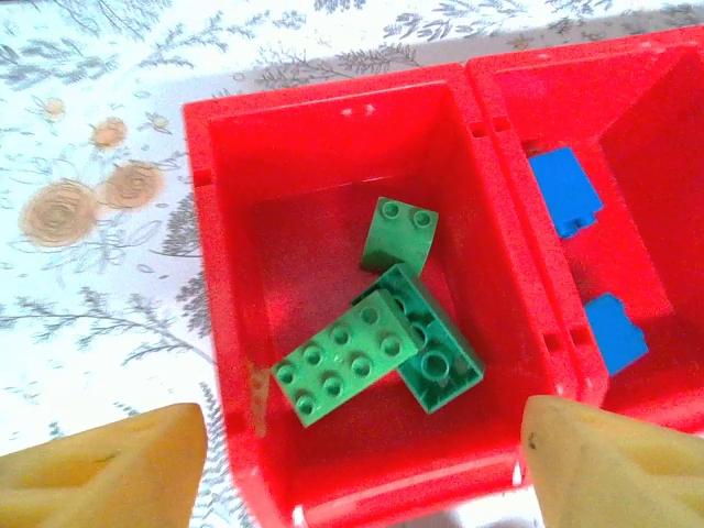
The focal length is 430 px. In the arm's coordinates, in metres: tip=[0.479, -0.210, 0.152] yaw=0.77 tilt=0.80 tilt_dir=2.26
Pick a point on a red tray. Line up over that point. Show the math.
Red tray: pixel (226, 275)
Going straight down, the gripper lands at: (343, 420)
Offset right in the picture ≈ -0.045 m
Offset up in the picture ≈ 0.049 m
Picture right, in the arm's axes = (cos(yaw), sin(yaw)) = (cos(0.77), sin(0.77)) = (0.718, 0.696)
Picture up, in the arm's axes = (-sin(yaw), cos(yaw)) = (-0.696, 0.718)
Move = offset right × picture right + offset up × picture up = -0.045 × (0.718, 0.696) + 0.049 × (-0.696, 0.718) = (-0.066, 0.004) m
New position = tip + move = (0.479, -0.210) + (-0.066, 0.004) = (0.413, -0.206) m
Distance to move = √((-0.066)² + 0.004²) = 0.066 m
Lined up already (within 0.02 m)? 0.066 ≥ 0.02, so no
